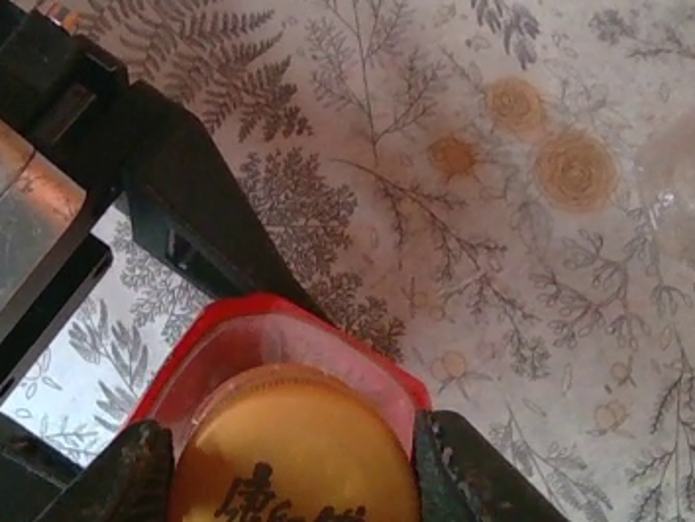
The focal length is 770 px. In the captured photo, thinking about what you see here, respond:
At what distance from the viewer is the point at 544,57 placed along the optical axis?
1.193 feet

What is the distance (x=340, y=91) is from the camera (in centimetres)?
35.0

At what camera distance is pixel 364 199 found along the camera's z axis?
342mm

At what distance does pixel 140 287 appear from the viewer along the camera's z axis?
324mm

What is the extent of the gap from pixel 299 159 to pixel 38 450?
0.209 metres

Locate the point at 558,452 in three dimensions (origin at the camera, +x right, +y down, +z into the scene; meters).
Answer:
(0.086, 0.078, 0.329)

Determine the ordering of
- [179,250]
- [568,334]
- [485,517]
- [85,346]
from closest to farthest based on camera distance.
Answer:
[485,517]
[179,250]
[85,346]
[568,334]

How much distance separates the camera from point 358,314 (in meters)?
0.331

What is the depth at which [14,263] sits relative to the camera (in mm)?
96

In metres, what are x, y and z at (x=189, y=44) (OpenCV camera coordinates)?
(-0.074, -0.102, 0.347)

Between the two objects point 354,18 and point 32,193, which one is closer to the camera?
point 32,193

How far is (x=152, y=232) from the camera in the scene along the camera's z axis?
17.7 centimetres

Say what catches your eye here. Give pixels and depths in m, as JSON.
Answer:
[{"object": "orange cap", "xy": [297, 473], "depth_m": 0.092}, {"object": "red bottle", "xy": [238, 330], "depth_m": 0.152}]

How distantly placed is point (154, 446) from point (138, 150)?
0.092m

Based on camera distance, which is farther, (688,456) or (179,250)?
(688,456)

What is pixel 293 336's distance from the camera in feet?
0.492

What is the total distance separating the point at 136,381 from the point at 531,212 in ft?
0.611

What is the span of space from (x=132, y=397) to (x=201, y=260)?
0.167 meters
